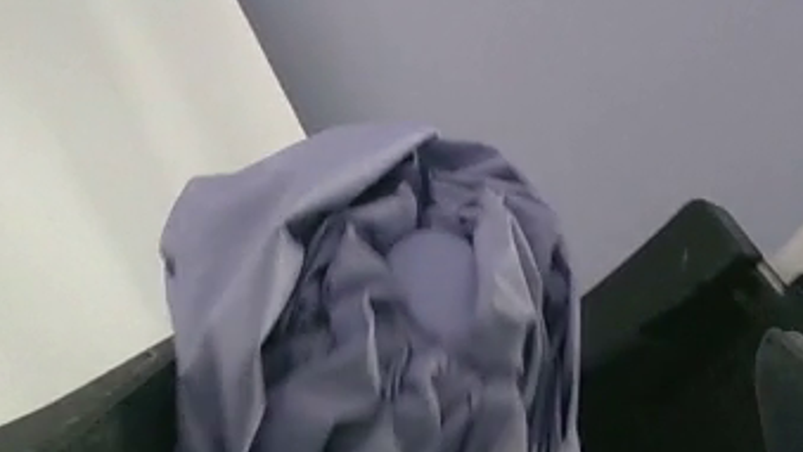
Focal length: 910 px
Left of the end effector or right of it, where's the lavender fabric @ (375, 294)?

Left

